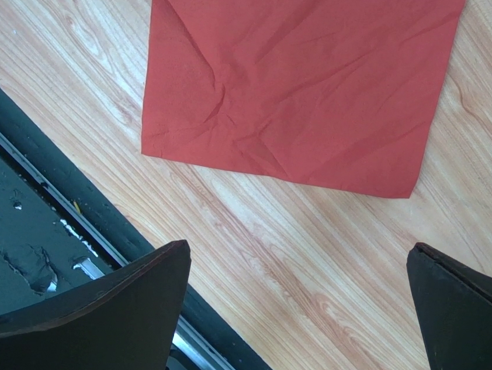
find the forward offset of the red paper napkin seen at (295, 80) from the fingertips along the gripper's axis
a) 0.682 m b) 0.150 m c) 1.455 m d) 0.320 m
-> b
